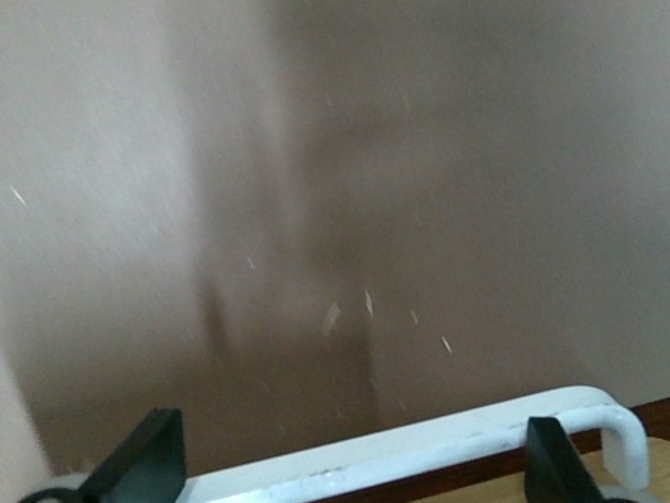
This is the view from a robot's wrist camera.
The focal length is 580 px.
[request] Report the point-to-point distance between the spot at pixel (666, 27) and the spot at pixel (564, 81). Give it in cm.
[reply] 5.7
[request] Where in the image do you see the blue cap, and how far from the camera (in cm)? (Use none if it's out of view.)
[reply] none
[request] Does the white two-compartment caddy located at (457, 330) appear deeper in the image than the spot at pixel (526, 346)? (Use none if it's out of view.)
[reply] none
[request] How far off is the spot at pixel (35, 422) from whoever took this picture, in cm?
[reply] 28.9
